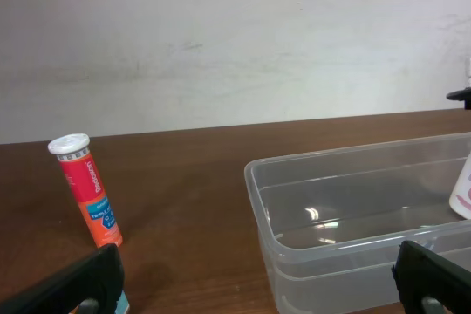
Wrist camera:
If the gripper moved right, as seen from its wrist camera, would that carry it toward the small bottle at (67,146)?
No.
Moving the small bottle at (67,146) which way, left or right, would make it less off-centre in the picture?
Right.
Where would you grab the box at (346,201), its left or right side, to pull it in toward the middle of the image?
Left.
